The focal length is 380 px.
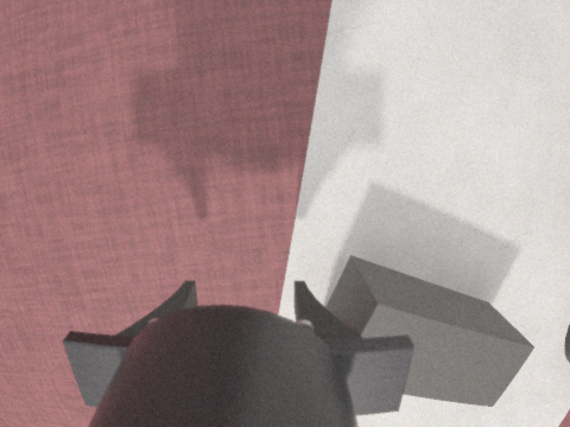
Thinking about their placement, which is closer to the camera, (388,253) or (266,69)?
(266,69)

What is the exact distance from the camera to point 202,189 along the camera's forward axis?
161 mm

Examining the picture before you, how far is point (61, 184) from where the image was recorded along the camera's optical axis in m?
0.156

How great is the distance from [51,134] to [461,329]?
0.197 meters

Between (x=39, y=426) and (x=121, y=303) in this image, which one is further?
(x=39, y=426)

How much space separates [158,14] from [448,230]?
166 mm

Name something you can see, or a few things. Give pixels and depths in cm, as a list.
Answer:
- block [439,330]: 13.3 cm

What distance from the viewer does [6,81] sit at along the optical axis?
0.461ft

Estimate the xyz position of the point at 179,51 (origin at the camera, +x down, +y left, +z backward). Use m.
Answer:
(-0.068, 0.044, -0.144)

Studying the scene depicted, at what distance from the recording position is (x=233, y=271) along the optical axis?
0.565 ft

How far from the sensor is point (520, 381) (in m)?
0.207

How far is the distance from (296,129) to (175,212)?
0.064 m

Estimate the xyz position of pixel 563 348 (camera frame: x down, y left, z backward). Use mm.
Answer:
(95, -195, -203)

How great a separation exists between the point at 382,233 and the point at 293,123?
64 millimetres

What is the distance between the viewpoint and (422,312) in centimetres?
13.5

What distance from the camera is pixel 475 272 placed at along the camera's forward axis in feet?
0.589

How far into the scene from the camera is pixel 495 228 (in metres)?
0.173
